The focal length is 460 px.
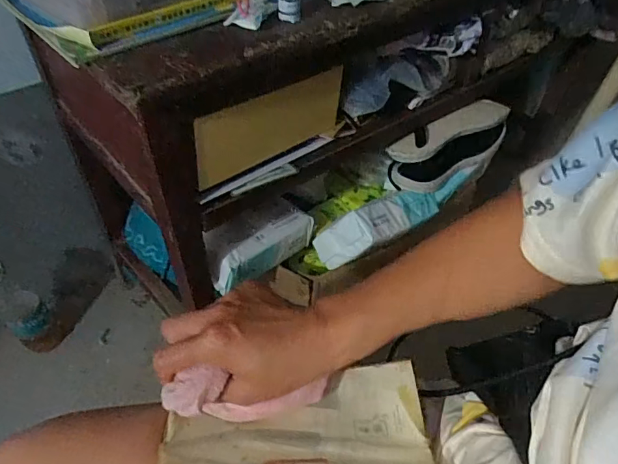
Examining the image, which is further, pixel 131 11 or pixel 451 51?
pixel 451 51

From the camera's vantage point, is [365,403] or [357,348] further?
[365,403]

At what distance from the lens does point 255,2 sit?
0.448 meters

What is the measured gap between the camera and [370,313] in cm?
33.2

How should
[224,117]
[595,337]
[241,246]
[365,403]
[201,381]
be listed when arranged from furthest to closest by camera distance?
[241,246] > [224,117] > [365,403] > [201,381] > [595,337]

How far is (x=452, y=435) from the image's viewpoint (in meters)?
0.351

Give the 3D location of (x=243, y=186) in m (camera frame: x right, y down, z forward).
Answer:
(-0.074, -0.052, 0.523)

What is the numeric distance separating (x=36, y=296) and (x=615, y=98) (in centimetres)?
115.6

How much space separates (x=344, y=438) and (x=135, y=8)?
1.300ft

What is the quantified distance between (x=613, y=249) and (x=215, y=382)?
0.898 ft

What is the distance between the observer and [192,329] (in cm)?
34.5

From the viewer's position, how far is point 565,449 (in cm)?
26.0

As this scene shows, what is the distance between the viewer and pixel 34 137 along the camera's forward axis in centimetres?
73.3

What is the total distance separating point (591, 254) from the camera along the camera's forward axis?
0.291 m

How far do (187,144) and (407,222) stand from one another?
35.1cm

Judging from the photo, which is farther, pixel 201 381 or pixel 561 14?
pixel 561 14

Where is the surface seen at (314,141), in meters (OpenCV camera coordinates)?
(0.008, -0.117, 0.591)

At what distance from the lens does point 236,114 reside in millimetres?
466

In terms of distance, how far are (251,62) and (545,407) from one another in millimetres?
349

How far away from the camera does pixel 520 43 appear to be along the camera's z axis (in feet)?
2.695

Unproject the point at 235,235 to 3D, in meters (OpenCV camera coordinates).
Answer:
(-0.097, 0.005, 0.601)

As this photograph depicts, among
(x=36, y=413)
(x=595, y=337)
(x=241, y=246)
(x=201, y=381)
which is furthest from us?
(x=36, y=413)

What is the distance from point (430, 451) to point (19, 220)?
29.81 inches
